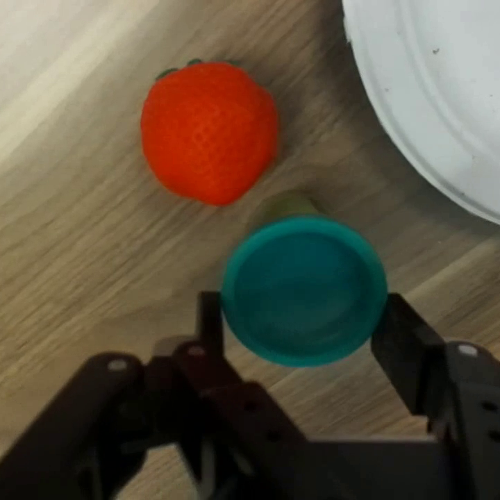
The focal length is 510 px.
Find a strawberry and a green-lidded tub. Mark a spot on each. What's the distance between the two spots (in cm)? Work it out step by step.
Strawberry: at (209, 132), depth: about 15.0 cm
Green-lidded tub: at (305, 292), depth: about 16.9 cm
Gap across the image: about 5.8 cm
Depth gap = 16.9 - 15.0 = 1.9 cm
Total distance = sqrt(gap across the image^2 + depth gap^2) = sqrt(5.8^2 + 1.9^2) = 6.1 cm
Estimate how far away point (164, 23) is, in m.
0.177
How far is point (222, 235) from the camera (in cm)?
20.9
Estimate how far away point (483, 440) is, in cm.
8.7
